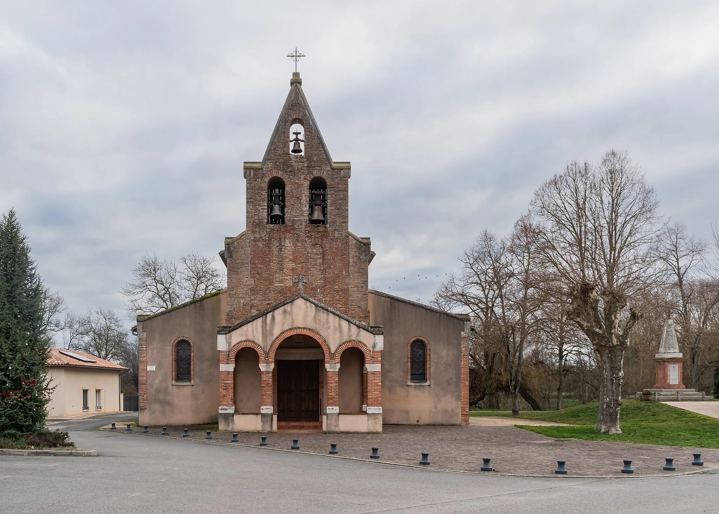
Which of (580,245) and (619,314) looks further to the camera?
(580,245)

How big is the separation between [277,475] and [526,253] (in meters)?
24.3

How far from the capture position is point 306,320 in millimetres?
20906

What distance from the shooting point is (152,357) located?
2392 centimetres

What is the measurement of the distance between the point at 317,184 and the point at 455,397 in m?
10.6

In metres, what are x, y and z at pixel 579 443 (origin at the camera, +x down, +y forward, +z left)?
(5.80, 18.23, -6.86)

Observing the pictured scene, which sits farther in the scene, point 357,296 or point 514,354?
point 514,354

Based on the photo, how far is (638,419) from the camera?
2361 centimetres

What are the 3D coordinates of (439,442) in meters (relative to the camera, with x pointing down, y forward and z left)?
(5.87, 18.56, -2.52)

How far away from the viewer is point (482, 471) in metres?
12.9

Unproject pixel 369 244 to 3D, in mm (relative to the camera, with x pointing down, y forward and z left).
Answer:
(-507, 24172, -398)

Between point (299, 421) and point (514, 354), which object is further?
point (514, 354)

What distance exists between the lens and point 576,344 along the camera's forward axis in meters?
34.9

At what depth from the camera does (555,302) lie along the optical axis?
28594 millimetres

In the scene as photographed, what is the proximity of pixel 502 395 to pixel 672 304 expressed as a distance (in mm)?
13167

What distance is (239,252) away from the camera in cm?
2358

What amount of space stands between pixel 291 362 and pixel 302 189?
7.04 m

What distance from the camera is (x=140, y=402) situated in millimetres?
23672

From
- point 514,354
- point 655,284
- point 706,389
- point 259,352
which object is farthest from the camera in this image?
point 706,389

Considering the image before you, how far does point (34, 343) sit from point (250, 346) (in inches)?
272

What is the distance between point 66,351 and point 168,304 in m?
7.85

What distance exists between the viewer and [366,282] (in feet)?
78.3

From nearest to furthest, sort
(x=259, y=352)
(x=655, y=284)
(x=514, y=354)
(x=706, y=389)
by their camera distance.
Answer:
(x=259, y=352) < (x=655, y=284) < (x=514, y=354) < (x=706, y=389)
